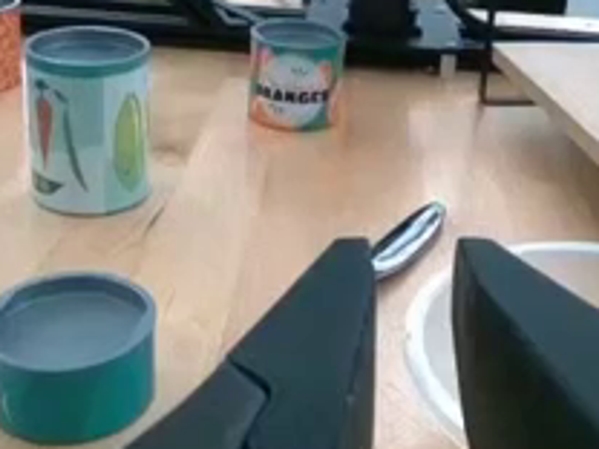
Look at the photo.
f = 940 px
Query: Using depth, how far is the spot at (447, 24) from the spot at (493, 136)? Measure in mm.
Result: 183 millimeters
Query: Estimate depth: the spot at (493, 136). Measure in mm.
Result: 620 millimeters
Query: Judge whether the spot at (168, 375) lies more than 500 millimeters away from the camera. True or false?
Result: false
